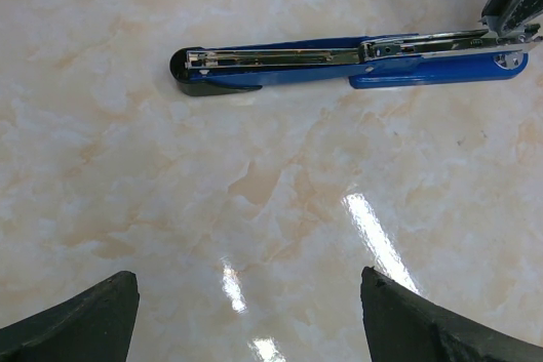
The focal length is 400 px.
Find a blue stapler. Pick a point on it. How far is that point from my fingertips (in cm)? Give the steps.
Where the fingertips would meet: pixel (247, 281), depth ≈ 14.9 cm
Blue stapler: pixel (493, 51), depth ≈ 30.8 cm
Ahead = object depth − fingertip depth = 30.8 − 14.9 = 15.9 cm
Right of the fingertips ≈ 19.2 cm
Down from the fingertips ≈ -15.7 cm
Distance = √(ahead² + right² + down²) = √(15.9² + 19.2² + (-15.7)²) = 29.5 cm
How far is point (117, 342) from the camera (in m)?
0.127
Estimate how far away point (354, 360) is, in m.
0.291
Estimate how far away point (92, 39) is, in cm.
30.1
